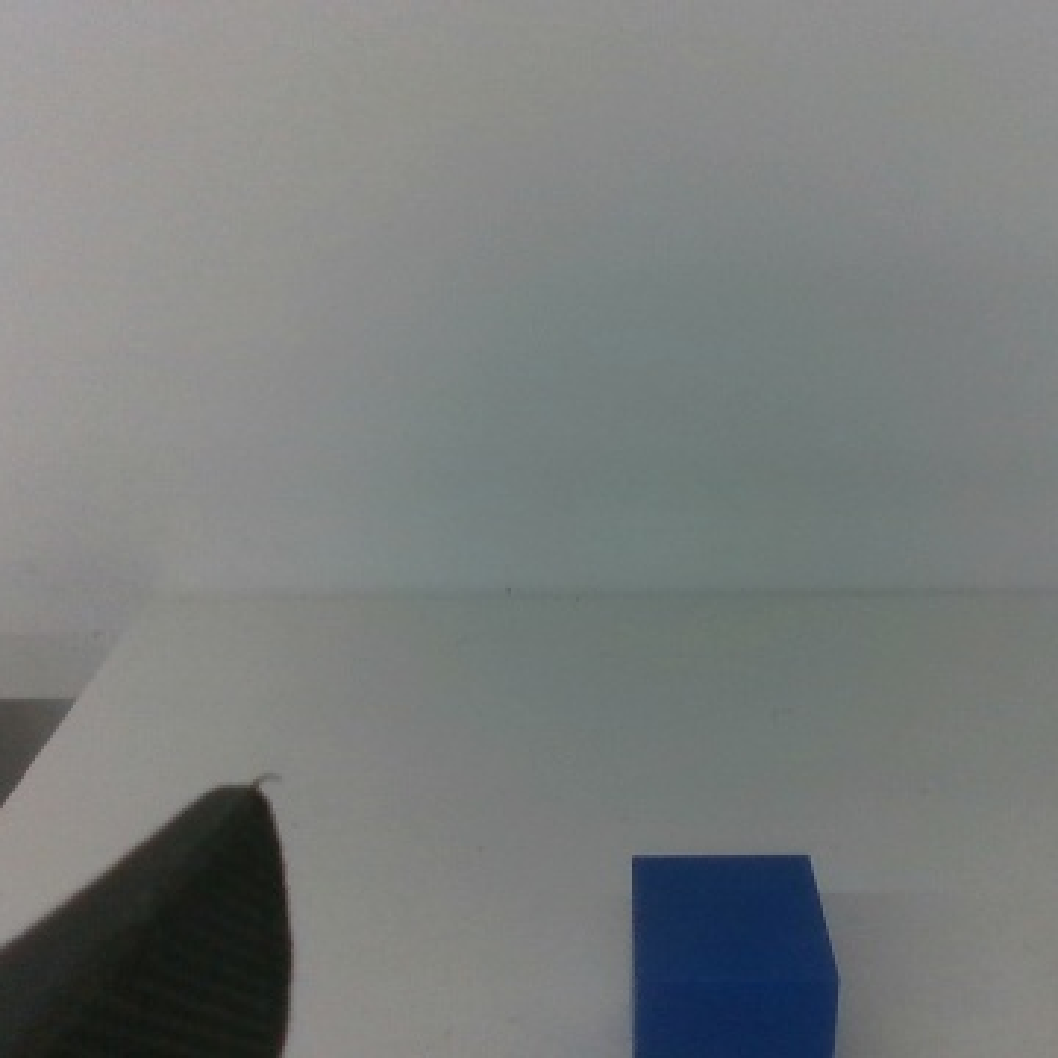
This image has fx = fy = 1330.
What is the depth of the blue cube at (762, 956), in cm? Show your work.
True span ≈ 4.9 cm
Edges: (636, 956), (833, 956)
Span in pixels = 833 - 636 = 197 px
Distance = focal length · true span / span in pixels = 1330 · 4.9 / 197 = 33.1 cm
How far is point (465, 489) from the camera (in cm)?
63.0
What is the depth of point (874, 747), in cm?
52.1
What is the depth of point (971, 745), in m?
0.524
